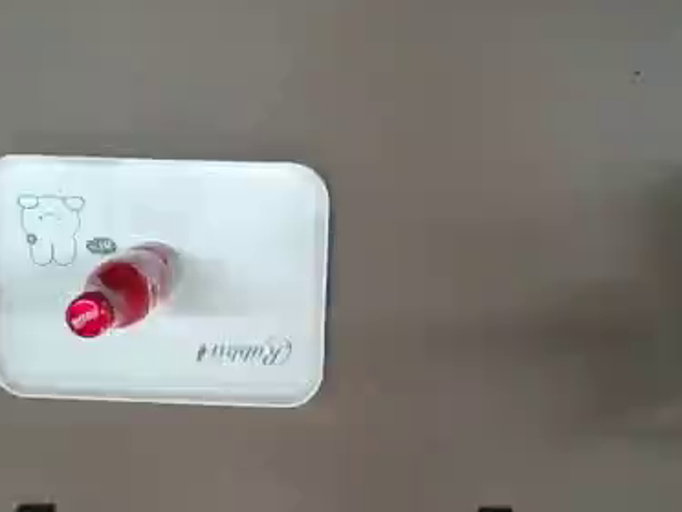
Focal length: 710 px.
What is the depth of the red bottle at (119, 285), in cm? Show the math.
Actual size ~ 5.0 cm
Endpoints: (105, 263), (141, 318)
Apparent size = sqrt((141 - 105)**2 + (318 - 263)**2) = 66 px
Depth = focal length * actual size / apparent size = 710 * 5.0 / 66 = 53.8 cm
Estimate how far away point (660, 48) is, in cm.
59.9
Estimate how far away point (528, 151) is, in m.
0.617
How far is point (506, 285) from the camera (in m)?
0.640
